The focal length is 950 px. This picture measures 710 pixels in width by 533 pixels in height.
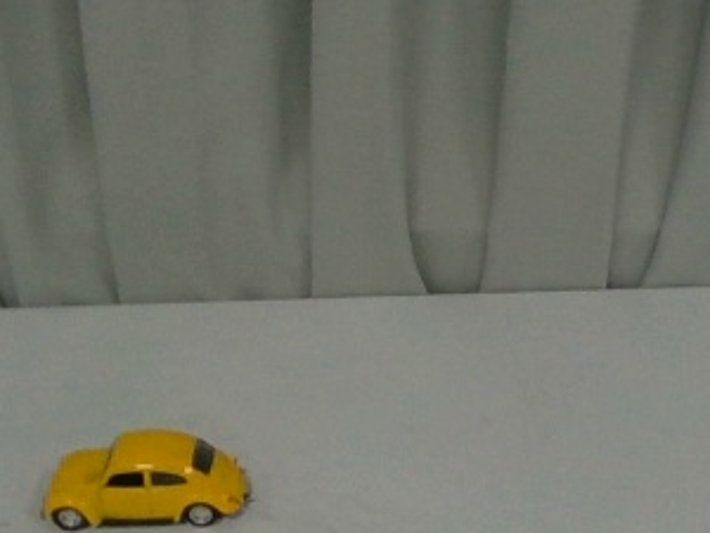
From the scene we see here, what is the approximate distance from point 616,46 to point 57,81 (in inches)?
13.36

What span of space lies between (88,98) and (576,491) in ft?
1.23

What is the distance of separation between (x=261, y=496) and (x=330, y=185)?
0.22 meters

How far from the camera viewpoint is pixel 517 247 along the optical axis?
65.4 cm

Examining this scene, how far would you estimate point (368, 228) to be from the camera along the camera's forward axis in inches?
25.21

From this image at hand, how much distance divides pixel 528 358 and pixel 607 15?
218 millimetres

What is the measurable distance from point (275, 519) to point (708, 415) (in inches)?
10.64

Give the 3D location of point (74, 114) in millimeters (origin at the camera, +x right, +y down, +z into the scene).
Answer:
(-175, -94, 599)

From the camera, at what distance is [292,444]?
539 mm

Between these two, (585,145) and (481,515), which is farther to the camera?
(585,145)

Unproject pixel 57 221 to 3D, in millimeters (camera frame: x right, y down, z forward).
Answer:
(-200, -30, 641)

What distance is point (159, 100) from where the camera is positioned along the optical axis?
58.8 cm

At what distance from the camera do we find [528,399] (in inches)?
22.79

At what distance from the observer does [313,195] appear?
623 mm

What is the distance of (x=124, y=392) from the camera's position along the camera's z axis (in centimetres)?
58.8

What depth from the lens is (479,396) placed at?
22.90 inches

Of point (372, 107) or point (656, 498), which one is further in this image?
point (372, 107)

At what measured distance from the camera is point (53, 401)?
58.0 cm

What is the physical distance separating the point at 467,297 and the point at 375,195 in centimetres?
11.2

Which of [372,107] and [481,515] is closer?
[481,515]

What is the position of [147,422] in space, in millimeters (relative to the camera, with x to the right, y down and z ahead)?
(-123, 93, 556)
